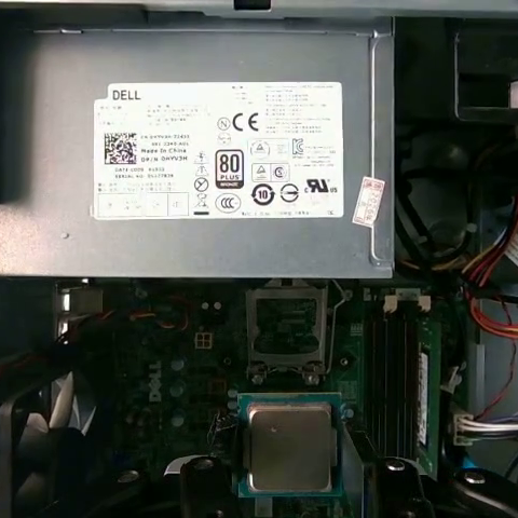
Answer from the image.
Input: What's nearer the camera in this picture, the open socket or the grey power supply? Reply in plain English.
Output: the grey power supply
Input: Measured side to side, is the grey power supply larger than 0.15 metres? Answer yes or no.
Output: no
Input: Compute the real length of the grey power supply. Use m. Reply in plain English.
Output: Estimated 0.121 metres.
